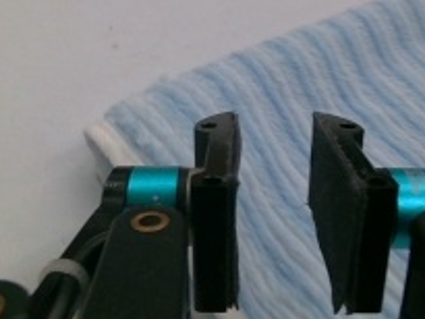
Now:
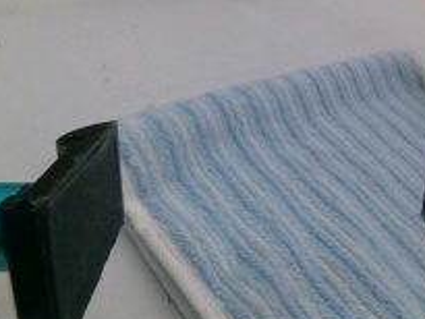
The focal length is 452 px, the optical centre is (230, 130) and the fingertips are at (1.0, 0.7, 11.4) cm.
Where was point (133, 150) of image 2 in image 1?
[142, 129]
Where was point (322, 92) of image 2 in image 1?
[376, 36]
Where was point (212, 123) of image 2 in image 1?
[243, 86]
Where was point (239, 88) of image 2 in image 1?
[272, 41]
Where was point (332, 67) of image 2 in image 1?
[388, 2]
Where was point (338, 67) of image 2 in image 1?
[396, 1]
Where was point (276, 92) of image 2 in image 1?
[319, 42]
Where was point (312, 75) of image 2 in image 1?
[362, 16]
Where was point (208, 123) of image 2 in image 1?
[237, 86]
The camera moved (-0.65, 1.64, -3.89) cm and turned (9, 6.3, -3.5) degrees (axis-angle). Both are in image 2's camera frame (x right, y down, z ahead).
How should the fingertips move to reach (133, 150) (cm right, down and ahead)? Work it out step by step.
Same point in image 1: (142, 129)
Lens distortion: small
With the camera's turn undone = (142, 129) rotated by (-9, -6.3, 3.5) degrees = (86, 194)
Parallax in x = 86 - 133 = -47 px
Pixels from centre = 86 - 230 = -144 px
Depth = (focal length · move right - pixels from centre · move ahead) / parallax = (452 · (-0.65) - (-144) · (-3.89)) / (-47) = (-293.8 - 560.16) / (-47) = -853.96 / (-47) = 18.2 cm
Right of the camera = (x - centre x) · depth / focal length = (133 - 230) · 18.2 / 452 = -3.9 cm
Down from the camera = (y - centre y) · depth / focal length = (150 - 130) · 18.2 / 452 = 0.8 cm
Offset = (right, down, depth) - fingertips = (-3.9, 0.8, 18.2) - (1.0, 0.7, 11.4) = (-4.9, 0.1, 6.8) cm
Would closing now pinch that exact spot? no
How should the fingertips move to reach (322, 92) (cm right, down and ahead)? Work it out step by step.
Same point in image 1: (376, 36)
Lens distortion: small
With the camera's turn undone = (376, 36) rotated by (-9, -6.3, 3.5) degrees = (324, 117)
Parallax in y = 117 - 92 = 25 px
Pixels from centre = 117 - 130 = -13 px
Depth = (focal length · move down - pixels from centre · move ahead) / parallax = (452 · 1.64 - (-13) · (-3.89)) / 25 = (741.28 - 50.57) / 25 = 690.71 / 25 = 27.6 cm
Right of the camera = (x - centre x) · depth / focal length = (322 - 230) · 27.6 / 452 = 5.6 cm
Down from the camera = (y - centre y) · depth / focal length = (92 - 130) · 27.6 / 452 = -2.3 cm
Offset = (right, down, depth) - fingertips = (5.6, -2.3, 27.6) - (1.0, 0.7, 11.4) = (4.6, -3.0, 16.2) cm
Would closing now pinch that exact spot? no
